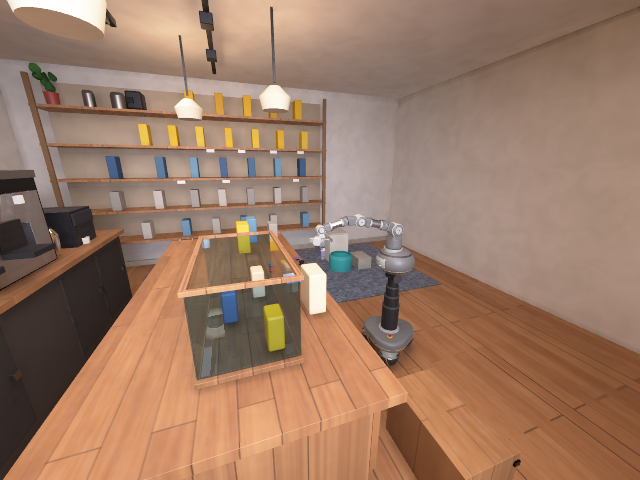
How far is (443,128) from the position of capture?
15.107 feet

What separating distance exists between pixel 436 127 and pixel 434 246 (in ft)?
7.33

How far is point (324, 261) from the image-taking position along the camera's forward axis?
4.96 meters

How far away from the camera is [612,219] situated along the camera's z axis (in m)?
2.67

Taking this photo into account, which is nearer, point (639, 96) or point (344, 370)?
point (344, 370)

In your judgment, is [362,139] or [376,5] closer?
[376,5]

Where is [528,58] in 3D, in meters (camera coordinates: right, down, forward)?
(2.638, -2.297, 3.252)

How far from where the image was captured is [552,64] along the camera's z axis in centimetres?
302.5

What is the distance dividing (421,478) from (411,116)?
18.648 feet

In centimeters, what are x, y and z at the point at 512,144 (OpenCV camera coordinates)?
(264.0, -131.0, 352.5)

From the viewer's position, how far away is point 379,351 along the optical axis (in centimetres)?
259.6

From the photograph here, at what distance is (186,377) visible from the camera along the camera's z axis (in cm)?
110.2

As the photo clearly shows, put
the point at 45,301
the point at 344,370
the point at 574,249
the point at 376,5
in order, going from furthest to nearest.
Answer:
1. the point at 574,249
2. the point at 376,5
3. the point at 45,301
4. the point at 344,370

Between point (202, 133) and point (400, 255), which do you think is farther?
point (202, 133)

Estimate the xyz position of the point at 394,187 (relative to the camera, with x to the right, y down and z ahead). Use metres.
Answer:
(1.774, -1.250, 6.120)

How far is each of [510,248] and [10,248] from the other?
523.2 centimetres

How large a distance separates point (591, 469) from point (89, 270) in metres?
4.30

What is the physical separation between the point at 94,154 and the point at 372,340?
5013 mm

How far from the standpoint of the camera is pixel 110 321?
2.96m

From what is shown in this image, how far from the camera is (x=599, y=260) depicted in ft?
9.15

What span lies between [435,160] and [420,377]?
421.4 cm

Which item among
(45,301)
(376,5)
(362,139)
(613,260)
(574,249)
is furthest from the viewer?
(362,139)

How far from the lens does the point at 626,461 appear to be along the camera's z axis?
163.7cm
